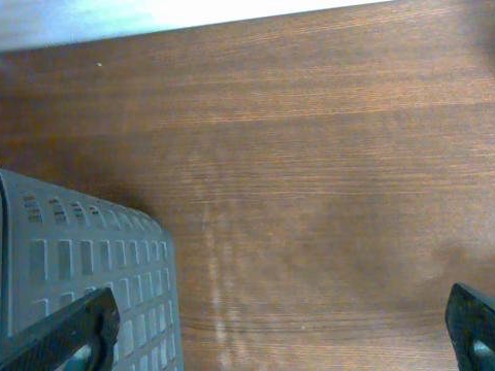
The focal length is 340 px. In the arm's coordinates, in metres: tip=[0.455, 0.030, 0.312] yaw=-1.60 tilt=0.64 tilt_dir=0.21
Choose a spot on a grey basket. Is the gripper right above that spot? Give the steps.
Grey basket: at (71, 243)
Going straight down, the gripper lands at: (328, 256)
Error right in the picture ≈ -0.177 m
Error up in the picture ≈ 0.014 m
Picture right, in the arm's axes = (cos(yaw), sin(yaw)) = (cos(-1.60), sin(-1.60)) = (-0.029, -1.000)
Picture up, in the arm's axes = (-sin(yaw), cos(yaw)) = (1.000, -0.029)
Move = error right · picture right + error up · picture up = -0.177 · (-0.029, -1.000) + 0.014 · (1.000, -0.029) = (0.019, 0.177) m
New position = tip + move = (0.455, 0.030) + (0.019, 0.177) = (0.474, 0.207) m
Distance to move = √(0.019² + 0.177²) = 0.178 m
Lined up (within 0.02 m)? 0.178 ≥ 0.02, so no
